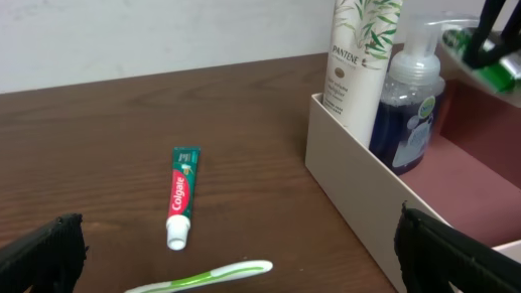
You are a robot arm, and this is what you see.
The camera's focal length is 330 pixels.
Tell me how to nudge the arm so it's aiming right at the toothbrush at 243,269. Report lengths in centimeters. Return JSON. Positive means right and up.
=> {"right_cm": 1, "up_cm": -15}
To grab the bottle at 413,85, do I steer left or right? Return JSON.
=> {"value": "right"}
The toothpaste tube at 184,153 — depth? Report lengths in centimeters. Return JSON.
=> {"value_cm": 39}
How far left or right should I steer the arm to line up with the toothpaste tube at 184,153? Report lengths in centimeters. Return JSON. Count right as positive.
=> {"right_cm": -6}
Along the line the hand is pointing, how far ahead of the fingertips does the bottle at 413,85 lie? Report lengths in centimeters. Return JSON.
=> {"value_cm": 21}
